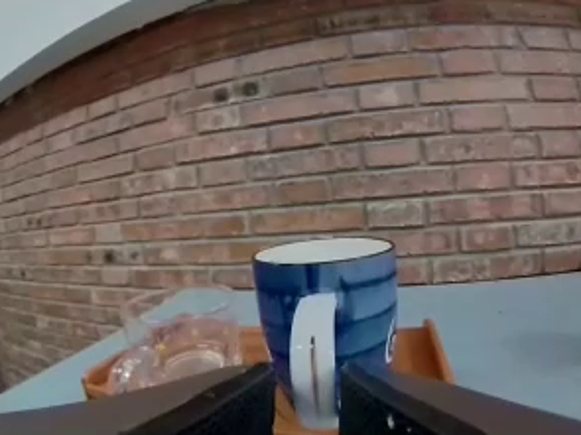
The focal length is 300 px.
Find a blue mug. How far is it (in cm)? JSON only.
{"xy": [322, 292], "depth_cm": 13.3}
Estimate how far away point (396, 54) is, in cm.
53.0
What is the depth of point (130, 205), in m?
0.70
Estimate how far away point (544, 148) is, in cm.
48.1
